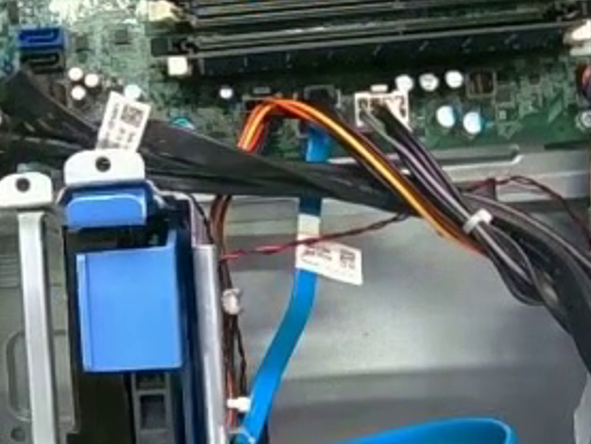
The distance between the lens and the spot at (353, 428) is 34 centimeters.
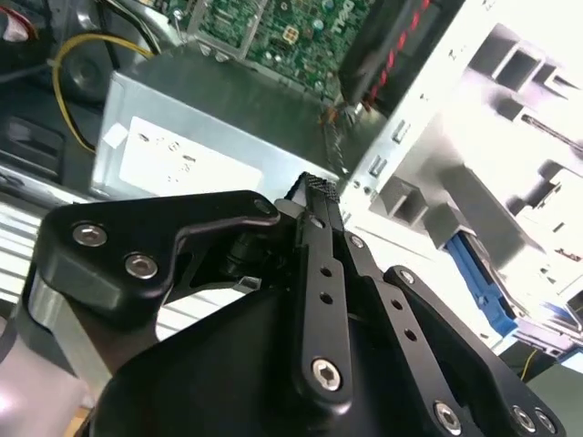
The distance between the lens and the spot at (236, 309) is 8 centimeters.
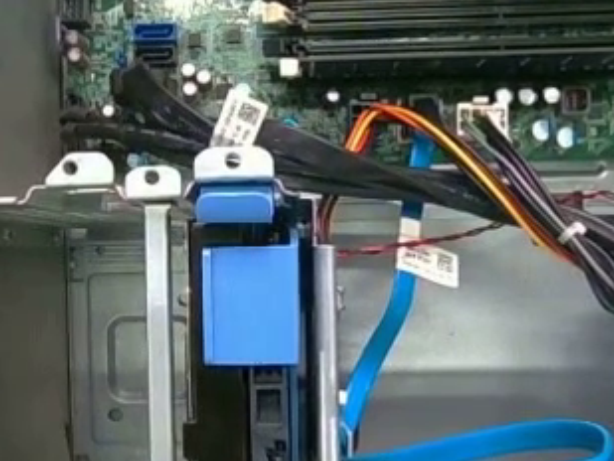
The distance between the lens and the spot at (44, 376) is 28 centimeters.
